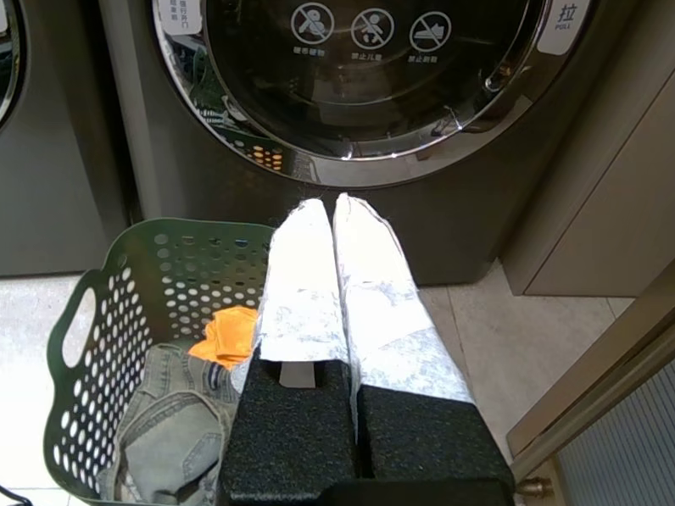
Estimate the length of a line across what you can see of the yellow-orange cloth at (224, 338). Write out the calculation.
Real size ≈ 9.6 cm
Opposite edges: (216, 363), (237, 305)
Size in the image = √((237 - 216)² + (363 - 305)²) = 62 px
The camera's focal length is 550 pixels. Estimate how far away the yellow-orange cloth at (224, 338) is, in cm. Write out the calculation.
Distance = focal length · real size / size in the image = 550 · 9.6 / 62 = 85.2 cm
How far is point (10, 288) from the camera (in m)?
1.05
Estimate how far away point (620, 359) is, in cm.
64.8
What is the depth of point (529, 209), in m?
1.00
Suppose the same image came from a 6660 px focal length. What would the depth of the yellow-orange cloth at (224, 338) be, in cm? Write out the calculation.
Distance = focal length · real size / size in the image = 6660 · 9.6 / 62 = 1031.2 cm
